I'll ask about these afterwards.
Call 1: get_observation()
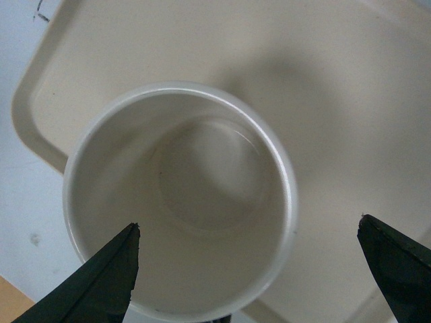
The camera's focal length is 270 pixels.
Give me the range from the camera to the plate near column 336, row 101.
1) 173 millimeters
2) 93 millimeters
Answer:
1
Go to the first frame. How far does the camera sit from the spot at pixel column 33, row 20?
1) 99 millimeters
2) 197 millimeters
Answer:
2
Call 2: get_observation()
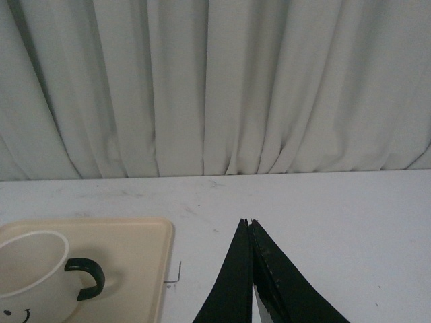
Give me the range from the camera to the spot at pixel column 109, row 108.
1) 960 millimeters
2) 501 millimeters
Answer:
2
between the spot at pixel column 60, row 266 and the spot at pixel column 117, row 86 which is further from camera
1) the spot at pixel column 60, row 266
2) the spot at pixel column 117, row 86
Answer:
2
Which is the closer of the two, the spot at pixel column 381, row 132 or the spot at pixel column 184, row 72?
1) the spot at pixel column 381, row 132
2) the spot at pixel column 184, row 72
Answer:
2
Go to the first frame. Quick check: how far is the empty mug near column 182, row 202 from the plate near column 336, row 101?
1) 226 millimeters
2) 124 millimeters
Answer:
2
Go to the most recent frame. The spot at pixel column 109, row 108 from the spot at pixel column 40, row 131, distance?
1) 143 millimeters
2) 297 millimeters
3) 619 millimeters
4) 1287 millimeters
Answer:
1
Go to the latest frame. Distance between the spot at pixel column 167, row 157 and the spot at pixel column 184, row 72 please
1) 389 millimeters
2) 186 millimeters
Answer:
2
